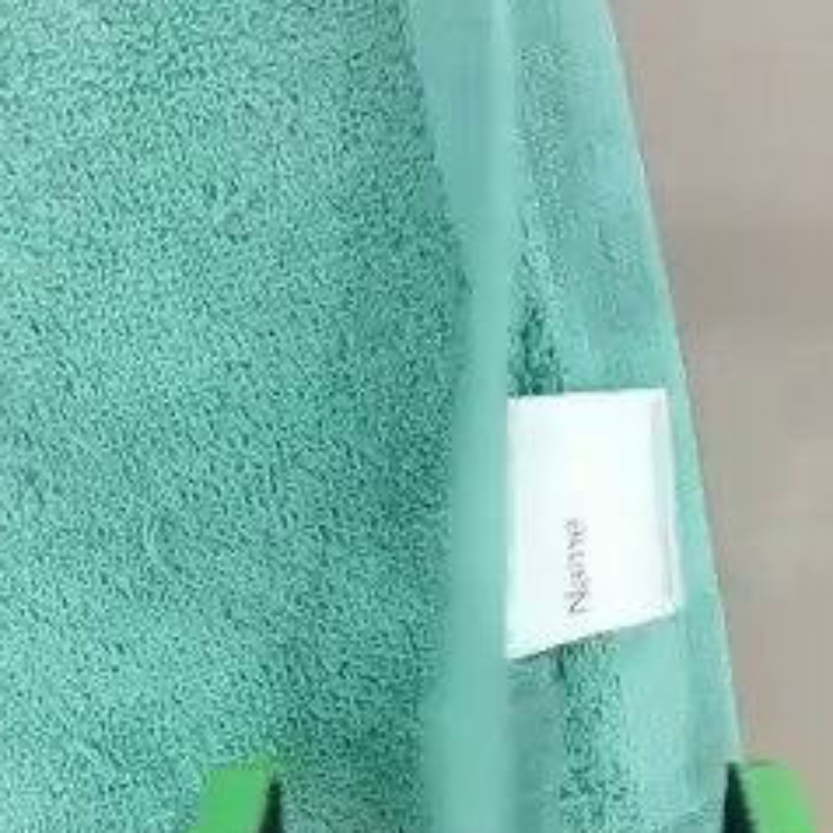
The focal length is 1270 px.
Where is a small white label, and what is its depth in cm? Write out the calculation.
Position in the image: (596, 568)
Edge pixels: (595, 393), (595, 631)
Size in the image = 631 − 393 = 238 px
Actual size ≈ 3.3 cm
Distance = focal length × actual size / size in the image = 1270 × 3.3 / 238 = 17.6 cm
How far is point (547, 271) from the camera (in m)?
0.166
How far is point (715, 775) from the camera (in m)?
0.188
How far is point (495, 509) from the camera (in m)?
0.169
